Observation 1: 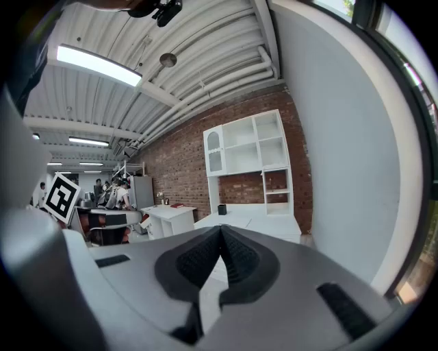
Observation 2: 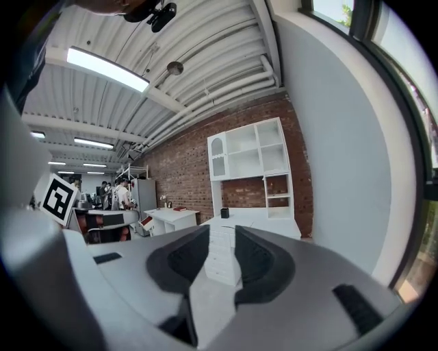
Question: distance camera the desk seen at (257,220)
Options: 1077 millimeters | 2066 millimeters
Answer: 1077 millimeters

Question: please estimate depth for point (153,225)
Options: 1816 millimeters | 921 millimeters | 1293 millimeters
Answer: 1816 millimeters

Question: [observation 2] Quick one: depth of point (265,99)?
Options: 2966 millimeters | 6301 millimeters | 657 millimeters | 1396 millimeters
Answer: 1396 millimeters

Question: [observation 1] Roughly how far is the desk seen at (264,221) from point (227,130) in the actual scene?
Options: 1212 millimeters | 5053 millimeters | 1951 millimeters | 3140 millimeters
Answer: 1212 millimeters

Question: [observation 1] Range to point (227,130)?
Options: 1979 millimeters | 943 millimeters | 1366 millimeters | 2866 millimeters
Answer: 1366 millimeters

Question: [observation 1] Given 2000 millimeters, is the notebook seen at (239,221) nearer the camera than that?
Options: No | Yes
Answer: Yes

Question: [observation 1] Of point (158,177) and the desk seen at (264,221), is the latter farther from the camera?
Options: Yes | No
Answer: No

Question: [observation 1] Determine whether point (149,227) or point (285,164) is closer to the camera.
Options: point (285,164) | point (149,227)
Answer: point (285,164)

